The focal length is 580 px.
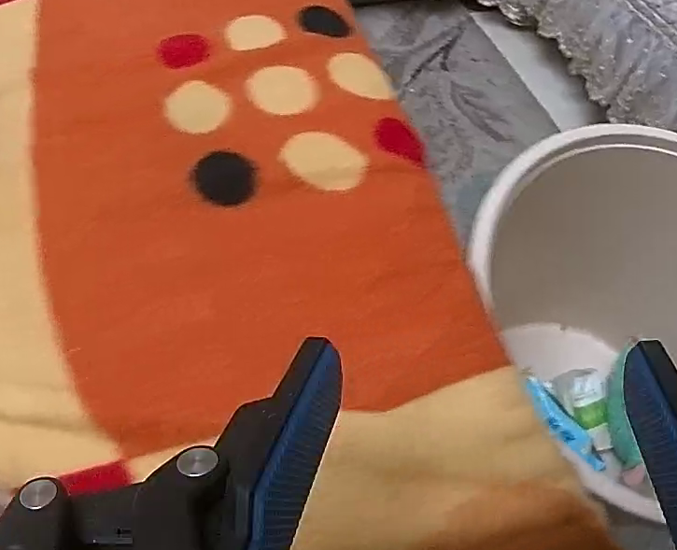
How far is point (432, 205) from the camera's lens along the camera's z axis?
22.5cm

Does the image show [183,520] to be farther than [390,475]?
No

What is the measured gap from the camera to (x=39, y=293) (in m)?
0.204

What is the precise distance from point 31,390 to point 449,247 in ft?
0.545

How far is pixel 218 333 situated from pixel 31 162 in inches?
5.28

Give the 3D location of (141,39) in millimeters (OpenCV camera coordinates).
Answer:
(-114, -123, 286)

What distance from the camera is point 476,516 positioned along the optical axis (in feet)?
0.519

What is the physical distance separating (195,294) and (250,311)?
2.2cm

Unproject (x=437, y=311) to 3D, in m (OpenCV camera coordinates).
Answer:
(0.034, 0.013, 0.199)

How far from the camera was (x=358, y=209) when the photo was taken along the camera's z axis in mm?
221

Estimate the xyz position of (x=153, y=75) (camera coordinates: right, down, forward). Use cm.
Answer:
(-9.7, -9.6, 26.8)

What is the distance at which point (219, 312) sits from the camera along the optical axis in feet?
0.651

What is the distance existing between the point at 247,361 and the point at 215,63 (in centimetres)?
15.9

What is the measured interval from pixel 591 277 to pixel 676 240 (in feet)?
0.288

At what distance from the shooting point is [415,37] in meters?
1.067

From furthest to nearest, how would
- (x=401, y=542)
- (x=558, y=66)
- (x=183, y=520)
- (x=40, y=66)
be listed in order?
(x=558, y=66)
(x=40, y=66)
(x=401, y=542)
(x=183, y=520)

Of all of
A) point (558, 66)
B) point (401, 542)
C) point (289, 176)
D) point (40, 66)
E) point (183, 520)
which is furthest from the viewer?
point (558, 66)

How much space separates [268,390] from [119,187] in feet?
0.366

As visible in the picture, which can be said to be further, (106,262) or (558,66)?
(558,66)

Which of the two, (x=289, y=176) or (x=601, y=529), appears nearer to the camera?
(x=601, y=529)

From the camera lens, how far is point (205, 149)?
0.239 m

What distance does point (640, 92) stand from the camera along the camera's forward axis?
2.418 ft

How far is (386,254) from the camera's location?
21.0cm
